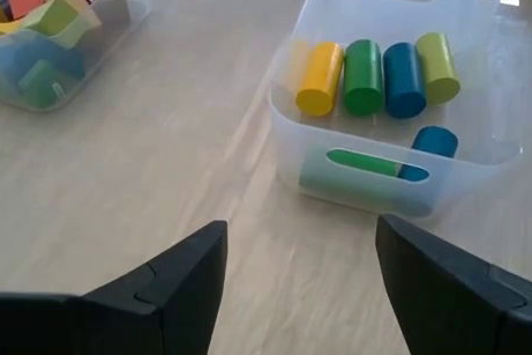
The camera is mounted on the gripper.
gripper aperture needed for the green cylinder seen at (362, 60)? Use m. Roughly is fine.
0.03 m
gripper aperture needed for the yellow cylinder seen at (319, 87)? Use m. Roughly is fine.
0.03 m
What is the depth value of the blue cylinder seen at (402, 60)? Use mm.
299 mm
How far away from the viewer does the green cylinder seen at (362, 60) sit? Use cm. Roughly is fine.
30 cm
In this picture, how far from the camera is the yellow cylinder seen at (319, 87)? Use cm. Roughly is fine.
28 cm
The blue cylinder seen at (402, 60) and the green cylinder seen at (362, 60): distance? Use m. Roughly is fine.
0.03 m
